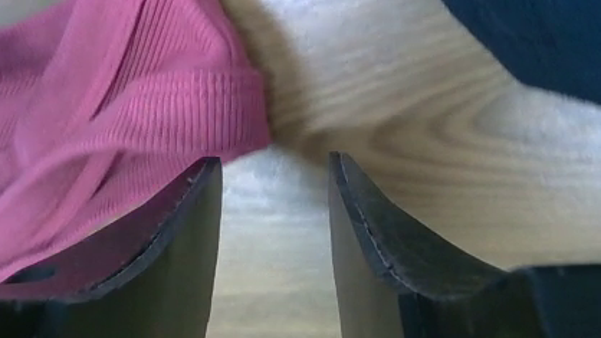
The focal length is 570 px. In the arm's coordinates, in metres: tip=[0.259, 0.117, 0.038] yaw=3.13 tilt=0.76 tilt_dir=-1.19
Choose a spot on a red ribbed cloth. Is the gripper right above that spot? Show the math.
Red ribbed cloth: pixel (125, 84)
Going straight down, the gripper lands at: (291, 155)
Error right in the picture ≈ -0.041 m
Error up in the picture ≈ 0.022 m
Picture right, in the arm's axes = (cos(yaw), sin(yaw)) = (cos(3.13), sin(3.13)) = (-1.000, 0.012)
Picture up, in the arm's axes = (-sin(yaw), cos(yaw)) = (-0.012, -1.000)
Move = error right × picture right + error up × picture up = -0.041 × (-1.000, 0.012) + 0.022 × (-0.012, -1.000) = (0.041, -0.022) m
Target = tip + move = (0.259, 0.117) + (0.041, -0.022) = (0.300, 0.095) m
Length of the move = √(0.041² + (-0.022)²) = 0.047 m
Lined up (within 0.02 m)? 0.047 ≥ 0.02, so no
